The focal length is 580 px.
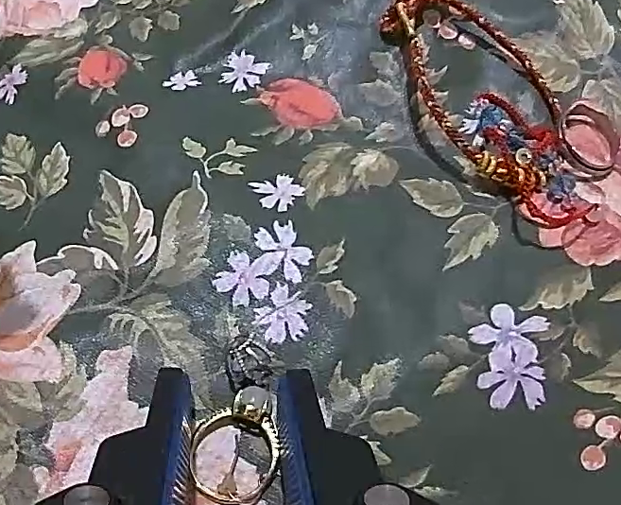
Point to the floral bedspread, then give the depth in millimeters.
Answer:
(526, 473), 106 millimeters

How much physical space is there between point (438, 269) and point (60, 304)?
0.092 meters

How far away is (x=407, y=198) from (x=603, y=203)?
0.187ft

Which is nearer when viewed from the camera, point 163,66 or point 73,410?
point 73,410

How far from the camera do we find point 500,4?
0.175 meters

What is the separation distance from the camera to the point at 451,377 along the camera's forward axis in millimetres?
129

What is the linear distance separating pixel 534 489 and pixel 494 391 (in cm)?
2.6

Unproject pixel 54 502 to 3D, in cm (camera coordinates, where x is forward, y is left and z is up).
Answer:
(7.3, 3.6, -3.7)

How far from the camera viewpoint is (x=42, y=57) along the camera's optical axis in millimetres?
169

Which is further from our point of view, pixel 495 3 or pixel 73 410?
pixel 495 3

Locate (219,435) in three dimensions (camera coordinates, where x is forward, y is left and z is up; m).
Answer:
(0.120, 0.019, -0.039)

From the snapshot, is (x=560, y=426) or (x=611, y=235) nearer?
(x=560, y=426)

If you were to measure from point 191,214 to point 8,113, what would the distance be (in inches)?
2.88

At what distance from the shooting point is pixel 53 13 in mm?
178

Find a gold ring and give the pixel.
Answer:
(250, 404)

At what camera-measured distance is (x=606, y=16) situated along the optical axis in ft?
0.565

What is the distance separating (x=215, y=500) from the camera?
0.112 meters

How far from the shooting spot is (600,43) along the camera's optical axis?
0.170 m

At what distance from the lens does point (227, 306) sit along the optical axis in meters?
0.134
